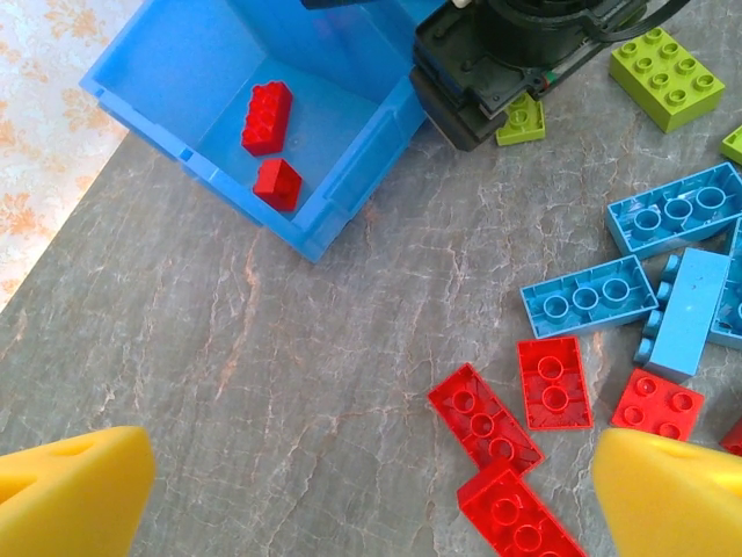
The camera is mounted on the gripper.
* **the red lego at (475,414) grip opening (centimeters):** 3.1
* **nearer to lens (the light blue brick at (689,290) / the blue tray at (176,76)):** light blue brick
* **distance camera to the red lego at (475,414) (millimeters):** 252
